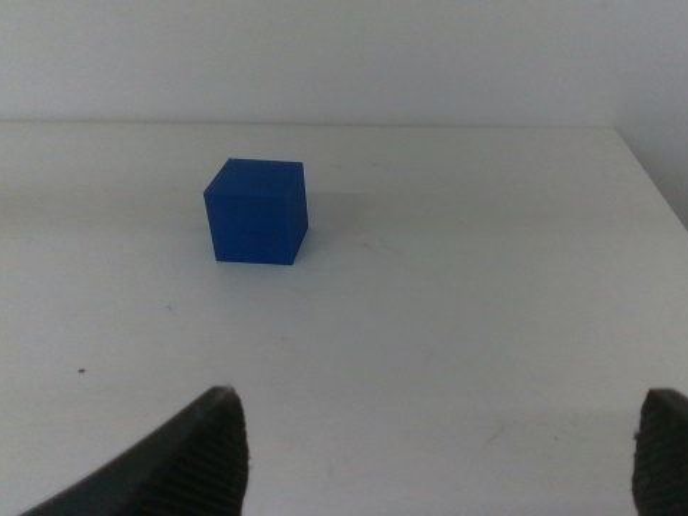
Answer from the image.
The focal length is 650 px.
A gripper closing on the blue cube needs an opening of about 6.7 cm.
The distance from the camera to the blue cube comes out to 40.3 cm.
